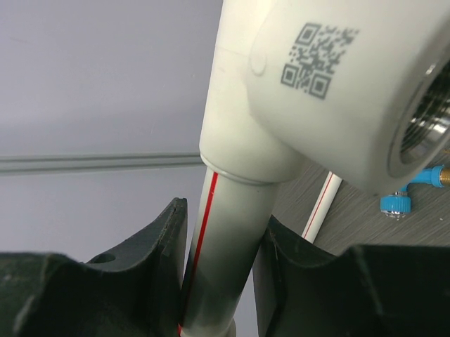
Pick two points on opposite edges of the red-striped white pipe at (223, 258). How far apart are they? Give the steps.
Physical span ≈ 2.4 cm
Endpoints: (190, 251), (252, 265)
Apparent span = √((252 - 190)² + (265 - 251)²) = 64 px
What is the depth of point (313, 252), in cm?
8.0
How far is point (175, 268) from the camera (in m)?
0.098
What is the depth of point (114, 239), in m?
0.559
